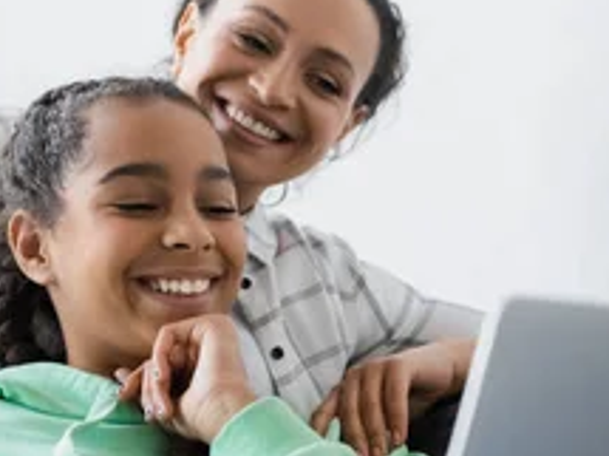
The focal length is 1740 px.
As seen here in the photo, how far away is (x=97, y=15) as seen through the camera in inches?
100

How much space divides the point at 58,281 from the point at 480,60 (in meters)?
0.78

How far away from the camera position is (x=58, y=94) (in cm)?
145

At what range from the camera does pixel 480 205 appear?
1.99 meters

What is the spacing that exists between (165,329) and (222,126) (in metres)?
0.45

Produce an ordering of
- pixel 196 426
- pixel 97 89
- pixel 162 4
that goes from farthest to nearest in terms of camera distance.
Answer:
pixel 162 4
pixel 97 89
pixel 196 426

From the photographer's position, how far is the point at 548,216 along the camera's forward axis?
191 centimetres

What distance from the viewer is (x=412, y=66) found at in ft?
6.76

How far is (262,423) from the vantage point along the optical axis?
1.12 meters

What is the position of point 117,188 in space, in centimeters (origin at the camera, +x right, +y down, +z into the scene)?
(-14, -3, 129)

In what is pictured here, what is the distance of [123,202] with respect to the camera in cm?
129

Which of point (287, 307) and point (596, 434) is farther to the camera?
point (287, 307)

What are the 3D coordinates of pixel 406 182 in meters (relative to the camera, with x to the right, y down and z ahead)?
(0.12, -0.05, 2.08)

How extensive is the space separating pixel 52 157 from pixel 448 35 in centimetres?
76

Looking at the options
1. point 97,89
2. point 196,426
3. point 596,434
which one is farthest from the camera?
point 97,89

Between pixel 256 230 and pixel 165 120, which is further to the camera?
pixel 256 230

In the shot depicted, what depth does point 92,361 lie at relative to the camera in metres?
1.32

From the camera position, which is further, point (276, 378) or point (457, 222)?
point (457, 222)

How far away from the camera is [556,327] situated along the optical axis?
786mm

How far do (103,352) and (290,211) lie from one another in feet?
3.06

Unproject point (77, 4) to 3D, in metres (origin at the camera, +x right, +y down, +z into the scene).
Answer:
(-0.33, -0.32, 2.59)

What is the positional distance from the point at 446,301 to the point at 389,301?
14 cm
